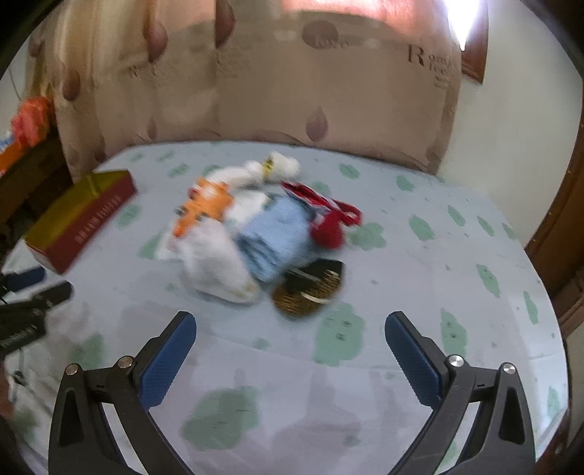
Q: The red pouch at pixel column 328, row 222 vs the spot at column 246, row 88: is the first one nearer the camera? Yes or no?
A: Yes.
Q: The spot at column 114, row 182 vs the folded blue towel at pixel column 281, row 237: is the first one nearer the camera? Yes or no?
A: No.
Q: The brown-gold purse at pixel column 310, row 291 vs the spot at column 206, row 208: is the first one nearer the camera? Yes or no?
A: Yes.
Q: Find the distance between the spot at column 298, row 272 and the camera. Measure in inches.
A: It's roughly 8.6in from the lens.
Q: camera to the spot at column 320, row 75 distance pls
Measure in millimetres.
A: Roughly 373mm from the viewpoint.
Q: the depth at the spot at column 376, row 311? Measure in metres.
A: About 0.209m from the camera.
